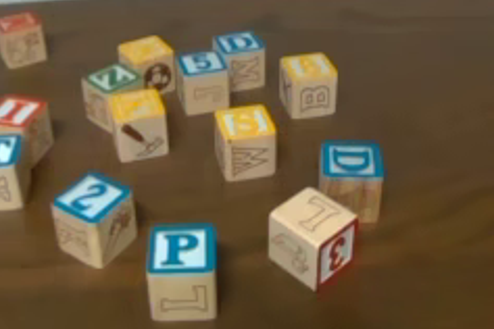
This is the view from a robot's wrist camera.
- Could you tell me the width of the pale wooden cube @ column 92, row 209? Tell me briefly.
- Just about 4.6 centimetres.
